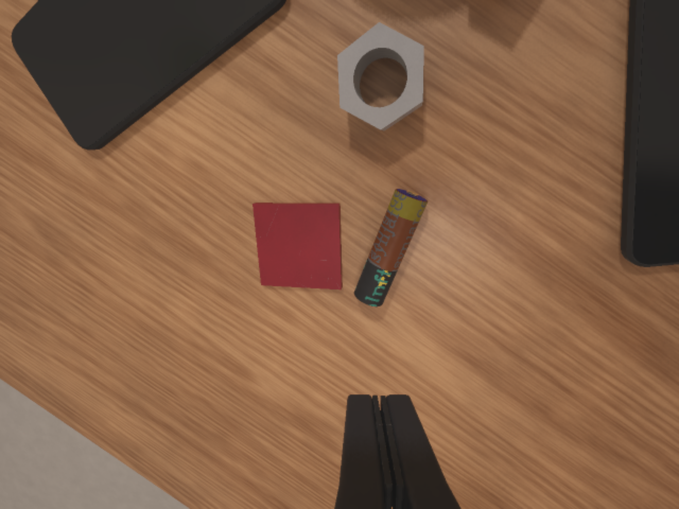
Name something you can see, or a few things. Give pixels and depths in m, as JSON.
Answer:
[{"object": "phone", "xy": [125, 54], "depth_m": 0.191}, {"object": "nut", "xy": [370, 52], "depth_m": 0.159}, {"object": "tile", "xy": [299, 244], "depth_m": 0.209}, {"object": "battery", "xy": [389, 246], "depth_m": 0.183}]

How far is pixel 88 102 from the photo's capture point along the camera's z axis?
20.4 centimetres

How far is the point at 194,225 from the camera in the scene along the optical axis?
0.224 m

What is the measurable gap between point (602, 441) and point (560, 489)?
46mm

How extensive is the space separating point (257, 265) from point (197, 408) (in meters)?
0.137

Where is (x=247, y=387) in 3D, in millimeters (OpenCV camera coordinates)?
(-68, 98, 256)

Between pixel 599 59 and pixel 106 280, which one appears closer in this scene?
pixel 599 59

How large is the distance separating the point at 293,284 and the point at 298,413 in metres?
0.103

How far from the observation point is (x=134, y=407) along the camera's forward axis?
0.287m

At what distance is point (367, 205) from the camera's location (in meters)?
0.197

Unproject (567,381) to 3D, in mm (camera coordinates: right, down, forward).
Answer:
(135, 75, 205)

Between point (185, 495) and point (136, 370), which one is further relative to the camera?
point (185, 495)

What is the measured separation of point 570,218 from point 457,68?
9.5 cm

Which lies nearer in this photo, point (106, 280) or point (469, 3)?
point (469, 3)

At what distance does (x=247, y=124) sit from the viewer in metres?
0.197

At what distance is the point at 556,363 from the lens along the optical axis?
8.01 inches

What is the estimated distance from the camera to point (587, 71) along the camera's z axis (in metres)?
0.159

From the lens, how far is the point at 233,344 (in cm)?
24.7
